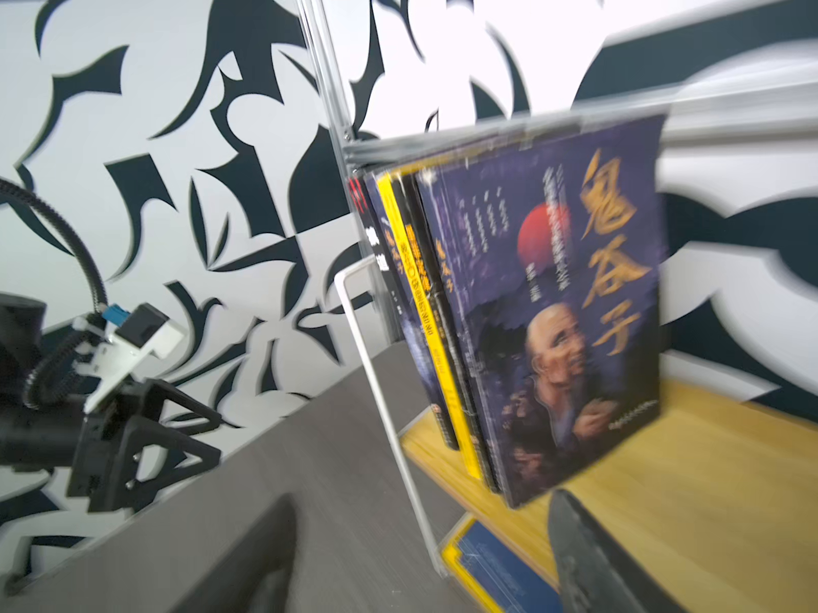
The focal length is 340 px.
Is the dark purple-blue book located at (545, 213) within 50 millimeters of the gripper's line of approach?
no

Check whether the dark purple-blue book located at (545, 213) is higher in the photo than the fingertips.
yes

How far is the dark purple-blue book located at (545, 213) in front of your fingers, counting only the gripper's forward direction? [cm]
13.6

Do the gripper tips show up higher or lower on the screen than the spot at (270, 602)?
higher

